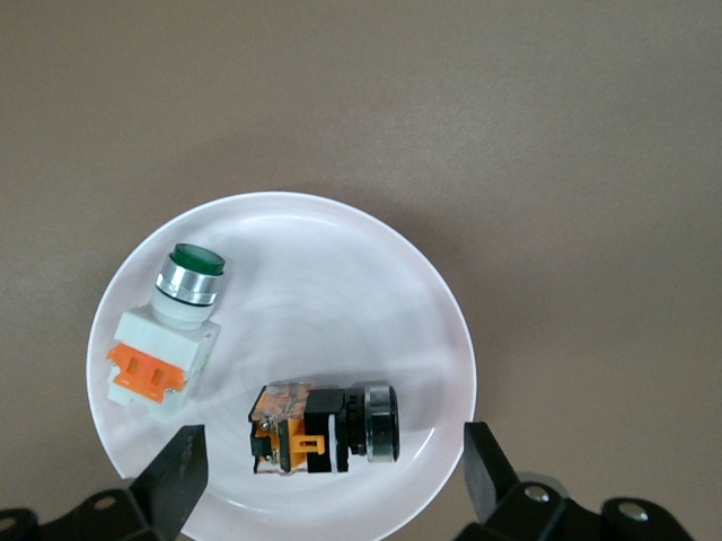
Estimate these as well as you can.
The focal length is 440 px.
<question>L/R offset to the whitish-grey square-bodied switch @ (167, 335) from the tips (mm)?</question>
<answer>Left: 75mm.</answer>
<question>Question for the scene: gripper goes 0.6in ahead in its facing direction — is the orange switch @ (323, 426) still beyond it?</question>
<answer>Yes.</answer>
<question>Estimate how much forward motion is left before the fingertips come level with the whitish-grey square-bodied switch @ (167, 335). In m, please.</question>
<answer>0.032m.</answer>
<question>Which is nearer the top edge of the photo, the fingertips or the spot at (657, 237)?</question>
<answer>The spot at (657, 237).</answer>
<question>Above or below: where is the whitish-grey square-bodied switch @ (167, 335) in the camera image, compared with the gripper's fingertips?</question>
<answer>Above.</answer>
